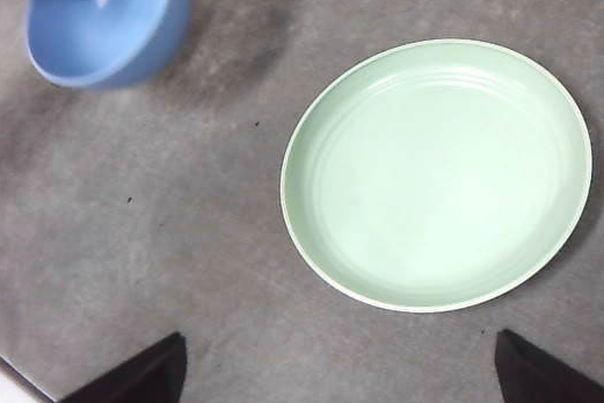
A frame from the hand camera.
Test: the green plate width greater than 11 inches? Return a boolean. false
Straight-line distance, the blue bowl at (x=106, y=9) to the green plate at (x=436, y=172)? 12.7 inches
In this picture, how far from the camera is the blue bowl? 17.9 inches
